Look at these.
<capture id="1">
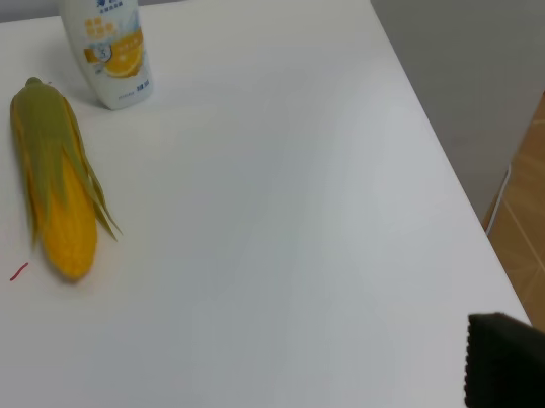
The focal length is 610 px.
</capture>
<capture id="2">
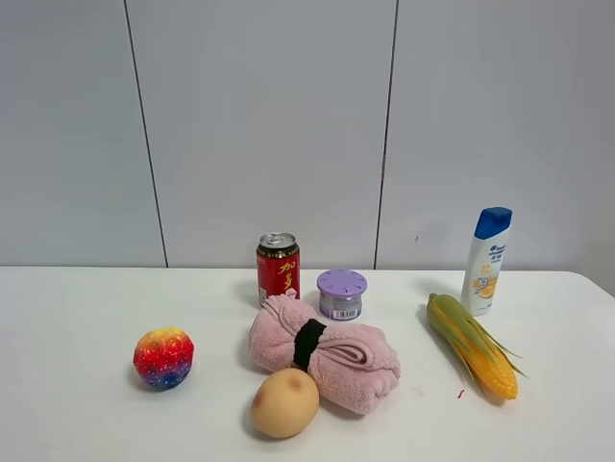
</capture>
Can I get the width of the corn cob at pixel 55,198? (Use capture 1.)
roughly 4.7 centimetres
